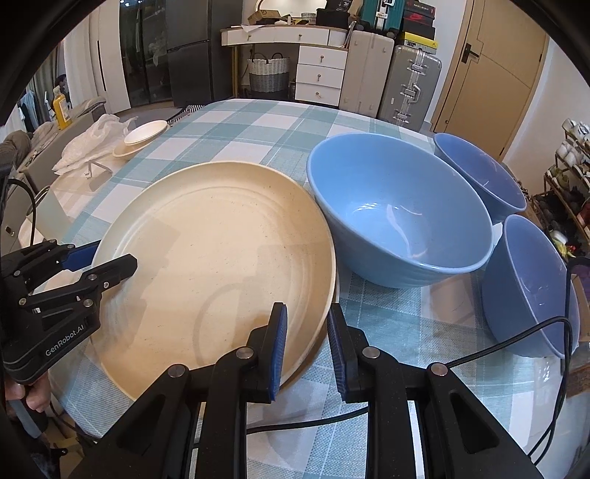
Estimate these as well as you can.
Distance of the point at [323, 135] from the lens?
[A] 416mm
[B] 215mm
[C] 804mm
[A]
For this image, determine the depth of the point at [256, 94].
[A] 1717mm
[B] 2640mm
[A]
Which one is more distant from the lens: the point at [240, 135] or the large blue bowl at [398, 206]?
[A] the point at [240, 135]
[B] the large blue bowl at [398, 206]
[A]
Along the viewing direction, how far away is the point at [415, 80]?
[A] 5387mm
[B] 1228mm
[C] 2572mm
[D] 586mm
[B]
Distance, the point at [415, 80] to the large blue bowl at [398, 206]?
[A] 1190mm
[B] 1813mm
[B]
